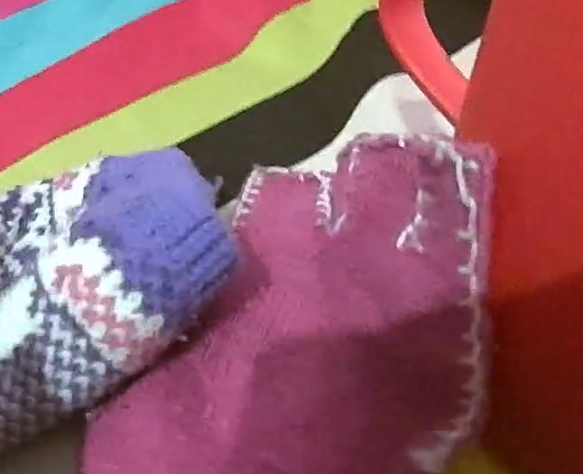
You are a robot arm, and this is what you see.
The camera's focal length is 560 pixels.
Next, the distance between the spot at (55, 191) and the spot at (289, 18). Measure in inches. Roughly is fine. 8 in
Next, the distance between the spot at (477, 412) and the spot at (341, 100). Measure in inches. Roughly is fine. 6 in
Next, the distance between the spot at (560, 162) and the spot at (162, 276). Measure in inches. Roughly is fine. 3 in
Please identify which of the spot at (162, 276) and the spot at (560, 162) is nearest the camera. the spot at (560, 162)
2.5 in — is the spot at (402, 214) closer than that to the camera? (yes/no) no
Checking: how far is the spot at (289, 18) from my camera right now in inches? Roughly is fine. 11 in
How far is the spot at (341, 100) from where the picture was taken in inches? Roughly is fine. 9 in
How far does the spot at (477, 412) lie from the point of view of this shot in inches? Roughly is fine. 4 in
